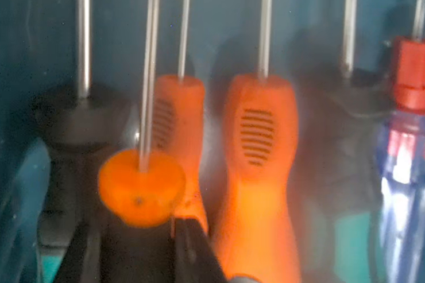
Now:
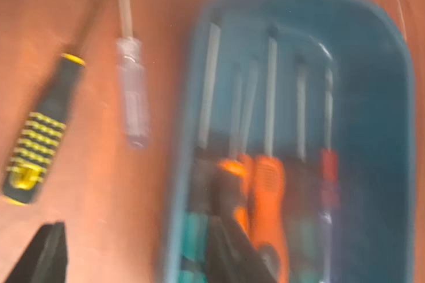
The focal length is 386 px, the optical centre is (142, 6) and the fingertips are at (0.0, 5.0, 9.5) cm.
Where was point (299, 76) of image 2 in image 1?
out of view
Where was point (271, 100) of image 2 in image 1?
out of view
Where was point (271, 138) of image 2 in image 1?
[268, 31]
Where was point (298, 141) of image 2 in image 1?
[339, 29]
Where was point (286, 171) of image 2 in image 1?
[305, 107]
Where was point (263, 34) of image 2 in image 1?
out of view
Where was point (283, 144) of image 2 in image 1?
[302, 38]
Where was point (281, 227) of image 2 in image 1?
[287, 235]
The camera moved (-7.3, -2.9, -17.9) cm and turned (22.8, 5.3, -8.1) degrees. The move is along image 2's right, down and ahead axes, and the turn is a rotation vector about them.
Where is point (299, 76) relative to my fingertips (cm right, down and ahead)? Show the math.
Same point in image 1: out of view, so can't triangulate
Depth ≈ 31.9 cm
Right of the camera ≈ 13.0 cm
Down from the camera ≈ 5.4 cm
From the fingertips = (right, down, depth) − fingertips = (13.0, 5.4, 31.9) − (0.0, 5.0, 9.5) = (13.0, 0.4, 22.4) cm
Between the fingers? no
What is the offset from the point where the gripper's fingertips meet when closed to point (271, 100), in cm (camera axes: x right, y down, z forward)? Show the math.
Same point in image 1: out of view, so can't triangulate
Depth ≈ 30.9 cm
Right of the camera ≈ 10.4 cm
Down from the camera ≈ 7.0 cm
From the fingertips = (right, down, depth) − fingertips = (10.4, 7.0, 30.9) − (0.0, 5.0, 9.5) = (10.4, 2.0, 21.4) cm
Between the fingers? no
